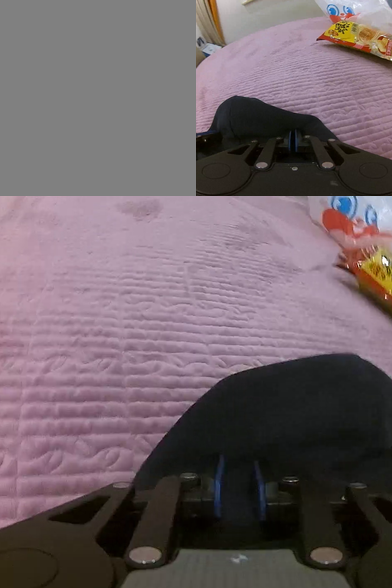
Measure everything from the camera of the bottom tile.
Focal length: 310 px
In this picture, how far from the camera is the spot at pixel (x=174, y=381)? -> 0.21 m
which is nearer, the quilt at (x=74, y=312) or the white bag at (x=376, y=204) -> the quilt
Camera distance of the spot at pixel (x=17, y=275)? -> 0.23 m
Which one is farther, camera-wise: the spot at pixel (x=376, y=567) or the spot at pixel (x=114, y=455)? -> the spot at pixel (x=114, y=455)
